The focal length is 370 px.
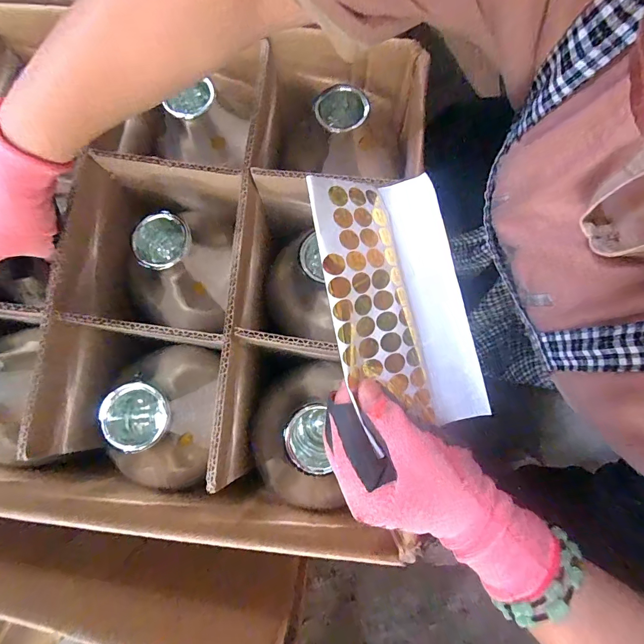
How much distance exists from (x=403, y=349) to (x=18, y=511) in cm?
29.2

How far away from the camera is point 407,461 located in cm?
19.8

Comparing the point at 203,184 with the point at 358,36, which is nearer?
the point at 358,36

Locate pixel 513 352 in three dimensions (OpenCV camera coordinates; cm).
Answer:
(24.9, 4.0, 48.1)

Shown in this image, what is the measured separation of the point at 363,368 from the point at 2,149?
0.260m

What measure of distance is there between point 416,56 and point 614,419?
342 mm

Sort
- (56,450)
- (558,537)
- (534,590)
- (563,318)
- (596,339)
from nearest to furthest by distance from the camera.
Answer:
1. (534,590)
2. (558,537)
3. (596,339)
4. (563,318)
5. (56,450)

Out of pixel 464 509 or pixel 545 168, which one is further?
pixel 545 168

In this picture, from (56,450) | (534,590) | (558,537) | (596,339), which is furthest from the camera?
(56,450)

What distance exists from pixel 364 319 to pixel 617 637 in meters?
0.210

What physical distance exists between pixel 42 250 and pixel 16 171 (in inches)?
3.06

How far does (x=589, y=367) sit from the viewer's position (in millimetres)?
245

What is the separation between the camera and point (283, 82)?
38.6cm

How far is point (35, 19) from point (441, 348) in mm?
492

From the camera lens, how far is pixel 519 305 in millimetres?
310

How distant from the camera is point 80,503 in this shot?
28.6cm

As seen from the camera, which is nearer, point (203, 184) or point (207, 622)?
point (207, 622)

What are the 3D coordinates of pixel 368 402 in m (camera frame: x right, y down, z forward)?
(0.026, 0.045, 0.209)

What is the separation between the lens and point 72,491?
0.311m

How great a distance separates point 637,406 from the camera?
0.208 metres

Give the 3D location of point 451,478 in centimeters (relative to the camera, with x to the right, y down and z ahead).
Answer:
(6.9, 8.3, 19.7)

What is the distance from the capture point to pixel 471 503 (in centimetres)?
20.2

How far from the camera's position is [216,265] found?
0.363 meters
